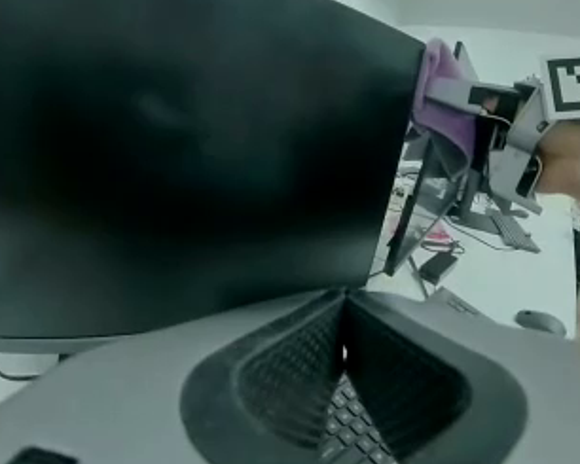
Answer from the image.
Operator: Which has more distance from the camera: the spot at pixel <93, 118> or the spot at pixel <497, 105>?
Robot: spot at pixel <497, 105>
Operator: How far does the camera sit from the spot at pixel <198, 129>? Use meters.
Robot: 0.191
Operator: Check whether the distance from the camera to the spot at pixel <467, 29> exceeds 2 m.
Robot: Yes
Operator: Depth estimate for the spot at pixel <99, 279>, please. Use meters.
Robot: 0.215
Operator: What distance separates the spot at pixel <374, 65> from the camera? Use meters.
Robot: 0.221
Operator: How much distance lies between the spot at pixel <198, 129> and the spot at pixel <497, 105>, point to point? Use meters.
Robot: 0.270
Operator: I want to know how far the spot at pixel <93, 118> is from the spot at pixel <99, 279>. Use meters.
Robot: 0.122
